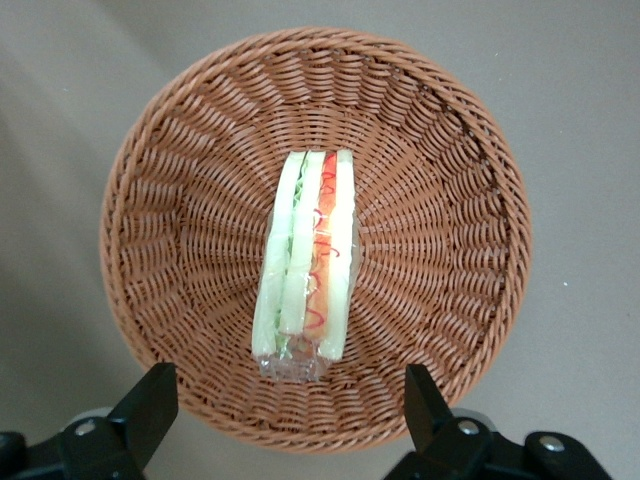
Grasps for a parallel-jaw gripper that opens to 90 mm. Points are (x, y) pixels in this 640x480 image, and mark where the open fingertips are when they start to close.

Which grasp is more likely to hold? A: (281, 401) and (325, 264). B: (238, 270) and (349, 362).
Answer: B

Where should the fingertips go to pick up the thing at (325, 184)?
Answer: [[244, 285], [367, 292]]

